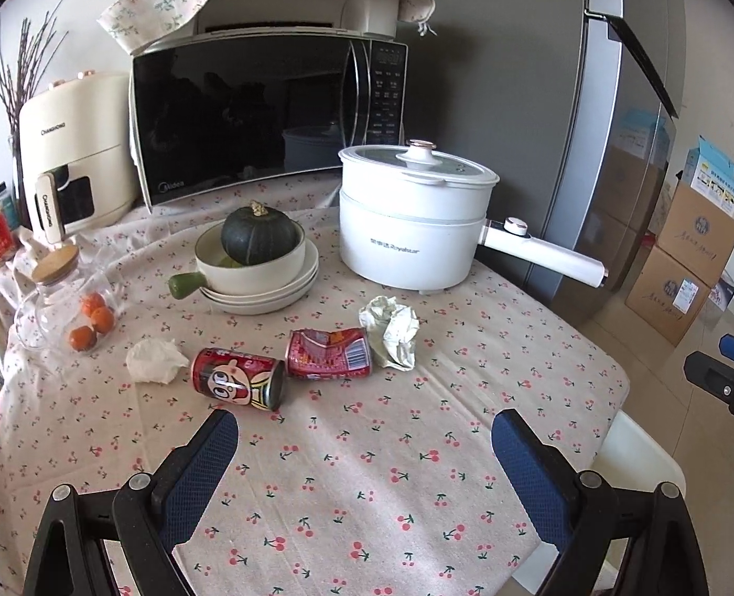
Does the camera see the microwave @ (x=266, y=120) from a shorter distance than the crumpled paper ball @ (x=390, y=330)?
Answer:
No
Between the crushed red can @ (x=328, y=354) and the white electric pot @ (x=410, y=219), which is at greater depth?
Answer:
white electric pot
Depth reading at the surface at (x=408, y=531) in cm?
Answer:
20.0
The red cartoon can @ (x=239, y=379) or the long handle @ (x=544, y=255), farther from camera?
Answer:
long handle
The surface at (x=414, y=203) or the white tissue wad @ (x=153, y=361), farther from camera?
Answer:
surface at (x=414, y=203)
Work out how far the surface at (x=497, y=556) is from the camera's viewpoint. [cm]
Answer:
17.5
